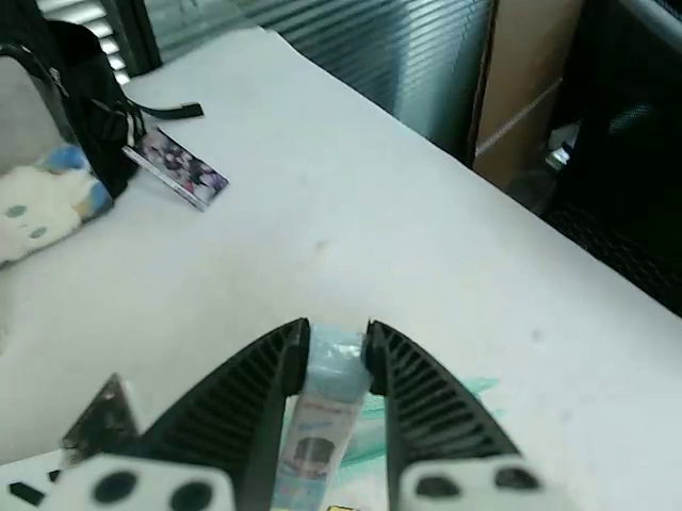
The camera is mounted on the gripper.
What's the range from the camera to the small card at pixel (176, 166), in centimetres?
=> about 52.0 centimetres
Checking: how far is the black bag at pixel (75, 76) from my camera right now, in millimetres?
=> about 431 millimetres
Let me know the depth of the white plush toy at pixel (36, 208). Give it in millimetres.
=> about 440 millimetres
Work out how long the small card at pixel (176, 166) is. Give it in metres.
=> about 0.097 metres
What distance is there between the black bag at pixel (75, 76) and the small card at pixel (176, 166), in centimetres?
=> about 12.4 centimetres
